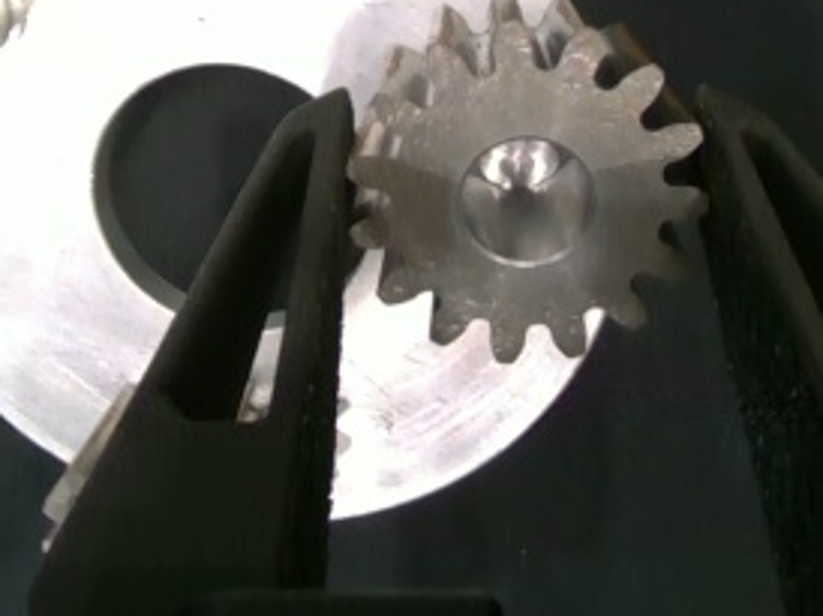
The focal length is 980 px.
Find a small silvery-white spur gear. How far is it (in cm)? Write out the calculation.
Location: (518, 193)
Opposite edges: (386, 81), (639, 275)
Size in pixels = sqrt((639 - 386)^2 + (275 - 81)^2) = 319 px
Real size ≈ 3.6 cm
Depth = focal length * real size / size in pixels = 980 * 3.6 / 319 = 11.1 cm
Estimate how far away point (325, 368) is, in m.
0.09
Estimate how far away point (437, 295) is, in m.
0.11
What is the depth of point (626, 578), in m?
0.20
